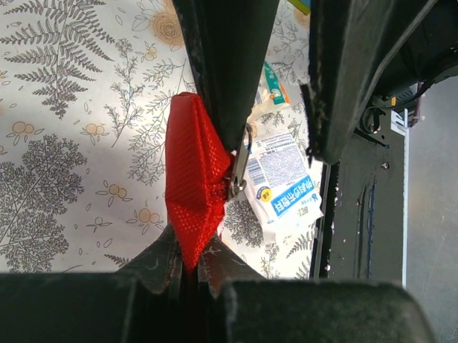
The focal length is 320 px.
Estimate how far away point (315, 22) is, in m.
0.068
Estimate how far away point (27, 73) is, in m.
0.286
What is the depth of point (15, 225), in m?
0.254
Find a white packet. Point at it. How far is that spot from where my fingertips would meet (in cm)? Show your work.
Where the fingertips would meet: pixel (190, 221), depth ≈ 14.9 cm
White packet: pixel (280, 189), depth ≈ 33.9 cm
Ahead = object depth - fingertip depth = 33.9 - 14.9 = 19.0 cm
Right of the fingertips ≈ 9.2 cm
Down from the fingertips ≈ -1.0 cm
Total distance = sqrt(ahead^2 + right^2 + down^2) = sqrt(19.0^2 + 9.2^2 + (-1.0)^2) = 21.1 cm
